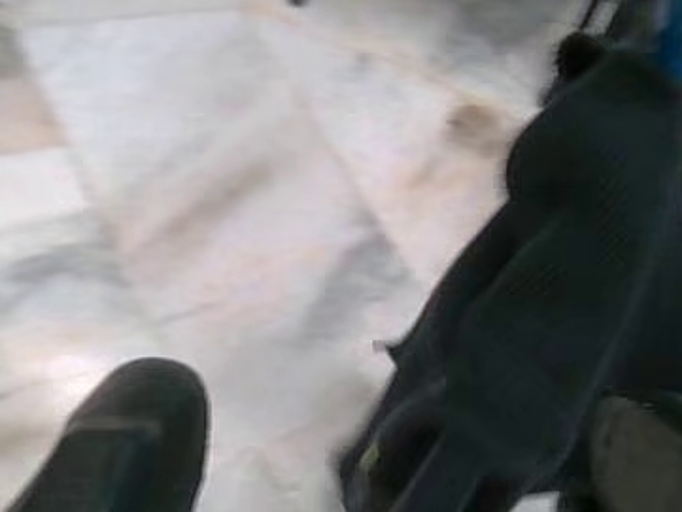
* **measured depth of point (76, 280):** 93.7cm
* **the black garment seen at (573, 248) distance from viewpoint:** 12.8cm
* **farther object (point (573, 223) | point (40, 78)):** point (40, 78)
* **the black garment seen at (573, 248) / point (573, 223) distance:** 0.6cm
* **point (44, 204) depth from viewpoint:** 98.8cm
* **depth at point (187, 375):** 10.2cm
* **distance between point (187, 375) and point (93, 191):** 95.6cm
